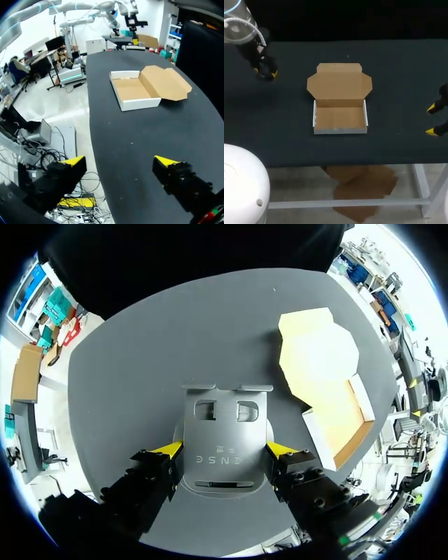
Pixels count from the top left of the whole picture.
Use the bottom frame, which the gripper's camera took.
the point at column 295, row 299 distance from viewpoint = 346 mm
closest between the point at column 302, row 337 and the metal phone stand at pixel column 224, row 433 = the metal phone stand at pixel column 224, row 433
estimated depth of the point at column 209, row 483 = 91 mm
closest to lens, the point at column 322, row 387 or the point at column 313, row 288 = the point at column 322, row 387
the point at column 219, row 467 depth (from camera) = 89 mm
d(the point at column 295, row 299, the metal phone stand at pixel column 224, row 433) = 441 mm
